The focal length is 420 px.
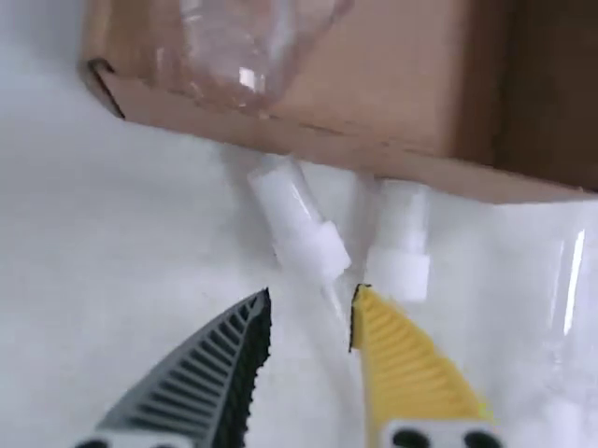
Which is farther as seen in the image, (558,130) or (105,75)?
(558,130)

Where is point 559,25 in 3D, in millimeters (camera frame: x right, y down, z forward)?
(99, -76, 161)

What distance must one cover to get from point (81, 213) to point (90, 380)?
5.7 centimetres

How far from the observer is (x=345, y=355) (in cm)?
17.2

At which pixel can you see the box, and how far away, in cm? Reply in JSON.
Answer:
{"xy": [392, 84], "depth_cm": 17.0}

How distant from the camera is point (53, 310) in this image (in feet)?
0.462

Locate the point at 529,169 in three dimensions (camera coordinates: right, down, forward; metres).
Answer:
(0.089, -0.022, 0.164)

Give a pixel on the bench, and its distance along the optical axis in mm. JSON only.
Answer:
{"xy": [113, 243], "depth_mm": 149}

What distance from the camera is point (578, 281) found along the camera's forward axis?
0.193 meters

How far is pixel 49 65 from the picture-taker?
0.145 metres

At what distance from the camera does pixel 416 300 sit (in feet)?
0.595

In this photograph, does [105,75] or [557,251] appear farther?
[557,251]

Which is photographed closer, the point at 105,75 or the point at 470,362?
the point at 105,75

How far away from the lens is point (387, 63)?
16.9cm

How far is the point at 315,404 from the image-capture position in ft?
0.555

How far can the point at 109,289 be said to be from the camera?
147 mm

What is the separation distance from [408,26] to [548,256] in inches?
4.61

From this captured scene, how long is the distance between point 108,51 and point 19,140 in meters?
0.066

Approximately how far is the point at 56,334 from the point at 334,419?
10.8cm
